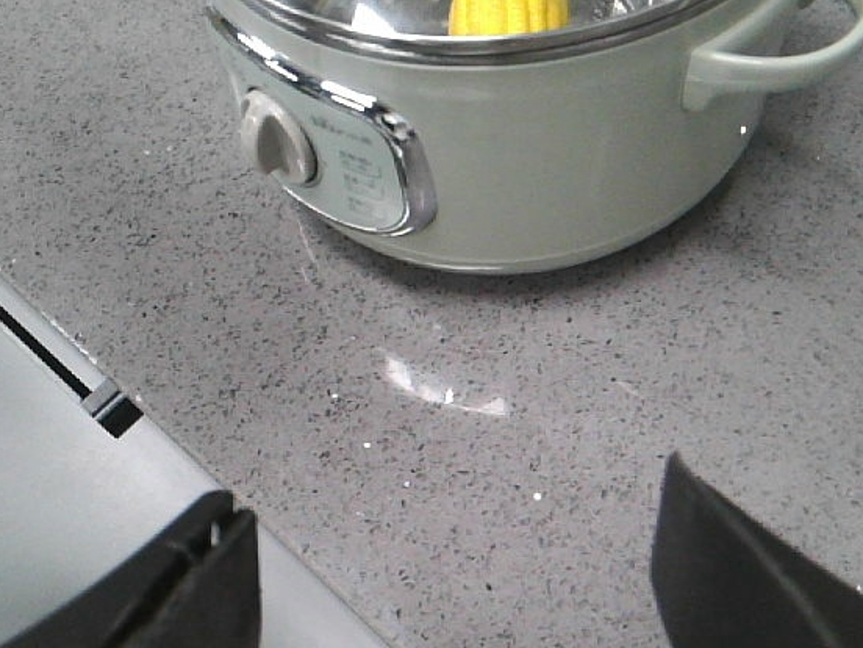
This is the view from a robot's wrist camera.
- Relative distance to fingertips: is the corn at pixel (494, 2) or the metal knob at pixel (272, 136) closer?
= metal knob
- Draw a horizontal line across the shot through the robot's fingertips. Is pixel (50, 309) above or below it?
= above
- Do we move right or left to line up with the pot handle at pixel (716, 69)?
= right
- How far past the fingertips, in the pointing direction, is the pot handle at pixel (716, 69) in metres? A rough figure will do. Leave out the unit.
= 0.17
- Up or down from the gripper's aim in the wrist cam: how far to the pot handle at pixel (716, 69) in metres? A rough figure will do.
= up: 0.06
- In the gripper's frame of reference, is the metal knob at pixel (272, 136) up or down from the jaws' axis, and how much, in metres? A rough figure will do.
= up: 0.04
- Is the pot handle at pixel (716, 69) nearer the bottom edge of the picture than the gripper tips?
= no
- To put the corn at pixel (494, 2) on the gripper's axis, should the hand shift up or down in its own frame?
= up
